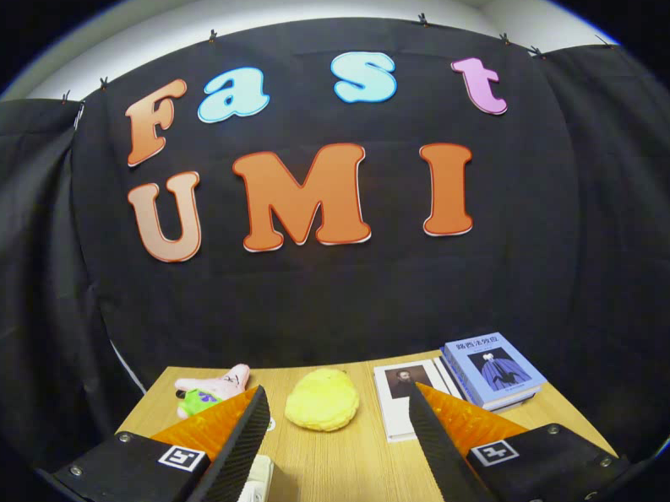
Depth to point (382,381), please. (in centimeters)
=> 59.7 centimetres
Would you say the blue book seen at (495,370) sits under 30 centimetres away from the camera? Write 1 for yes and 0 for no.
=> 0
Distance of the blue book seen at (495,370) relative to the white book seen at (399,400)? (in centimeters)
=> 22.9 centimetres
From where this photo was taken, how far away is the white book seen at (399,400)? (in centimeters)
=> 51.7 centimetres
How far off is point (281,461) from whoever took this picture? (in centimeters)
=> 37.9 centimetres
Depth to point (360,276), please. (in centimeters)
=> 83.0 centimetres
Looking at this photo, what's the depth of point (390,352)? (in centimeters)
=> 87.4 centimetres
